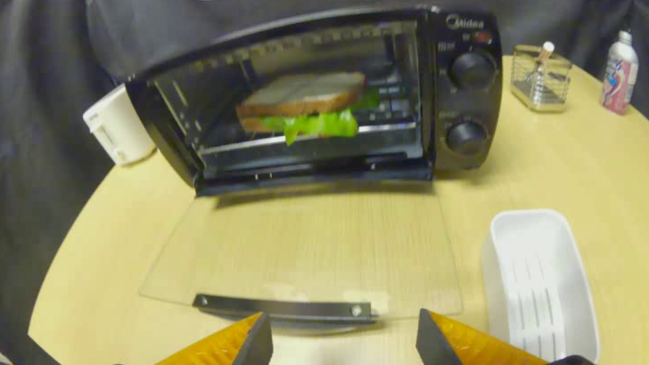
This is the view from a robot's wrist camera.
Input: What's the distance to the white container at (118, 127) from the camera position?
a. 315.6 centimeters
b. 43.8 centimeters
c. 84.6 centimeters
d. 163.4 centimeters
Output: b. 43.8 centimeters
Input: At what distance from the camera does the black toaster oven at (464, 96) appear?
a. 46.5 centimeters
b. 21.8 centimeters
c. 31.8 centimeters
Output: b. 21.8 centimeters
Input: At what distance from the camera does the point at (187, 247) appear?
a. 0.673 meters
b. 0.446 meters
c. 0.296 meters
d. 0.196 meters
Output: c. 0.296 meters
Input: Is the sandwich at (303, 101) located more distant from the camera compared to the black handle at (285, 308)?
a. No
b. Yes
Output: b. Yes
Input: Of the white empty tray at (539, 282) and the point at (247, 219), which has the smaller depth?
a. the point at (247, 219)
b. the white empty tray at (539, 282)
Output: b. the white empty tray at (539, 282)
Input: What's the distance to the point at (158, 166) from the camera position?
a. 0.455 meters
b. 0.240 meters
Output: a. 0.455 meters
